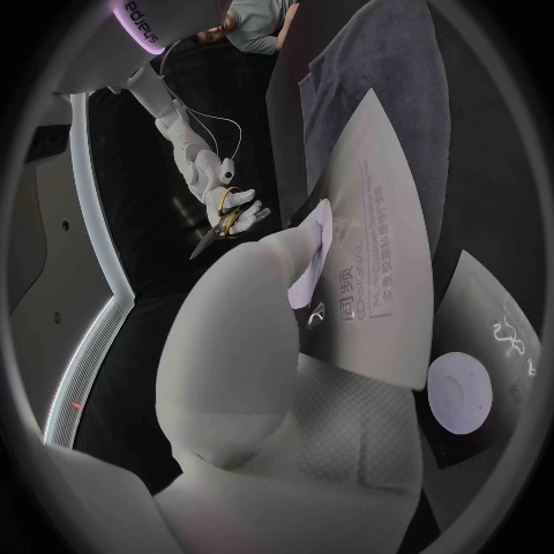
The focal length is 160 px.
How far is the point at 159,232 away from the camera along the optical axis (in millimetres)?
1187

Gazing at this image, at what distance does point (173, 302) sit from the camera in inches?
49.37

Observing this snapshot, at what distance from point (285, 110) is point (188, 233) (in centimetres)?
128.3

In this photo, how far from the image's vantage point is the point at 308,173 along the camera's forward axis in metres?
0.342

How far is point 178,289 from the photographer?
135.9 centimetres

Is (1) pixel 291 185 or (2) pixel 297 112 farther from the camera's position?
(1) pixel 291 185

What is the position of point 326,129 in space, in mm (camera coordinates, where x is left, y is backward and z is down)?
(-82, -222, -210)

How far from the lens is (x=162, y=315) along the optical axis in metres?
1.158

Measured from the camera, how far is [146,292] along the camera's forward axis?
137.6 cm

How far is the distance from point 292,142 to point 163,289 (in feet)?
5.534

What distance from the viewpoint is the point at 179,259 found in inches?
54.11

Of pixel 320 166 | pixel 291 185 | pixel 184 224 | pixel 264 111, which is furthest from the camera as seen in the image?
pixel 184 224

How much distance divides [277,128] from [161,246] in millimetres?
1384

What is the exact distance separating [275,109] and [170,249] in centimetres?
138.0

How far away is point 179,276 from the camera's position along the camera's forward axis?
1433 millimetres

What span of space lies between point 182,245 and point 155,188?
502 millimetres

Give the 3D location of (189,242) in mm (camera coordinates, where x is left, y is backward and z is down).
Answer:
(866, -1347, -272)

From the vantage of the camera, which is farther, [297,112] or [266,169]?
[266,169]

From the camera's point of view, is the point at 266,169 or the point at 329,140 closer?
the point at 329,140

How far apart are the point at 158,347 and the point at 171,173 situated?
1.113m

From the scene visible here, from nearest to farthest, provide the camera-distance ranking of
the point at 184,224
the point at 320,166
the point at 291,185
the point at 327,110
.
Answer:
the point at 327,110
the point at 320,166
the point at 291,185
the point at 184,224

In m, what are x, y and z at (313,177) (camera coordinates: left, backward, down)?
(-0.076, -0.322, -0.184)

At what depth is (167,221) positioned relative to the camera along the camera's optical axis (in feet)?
3.856
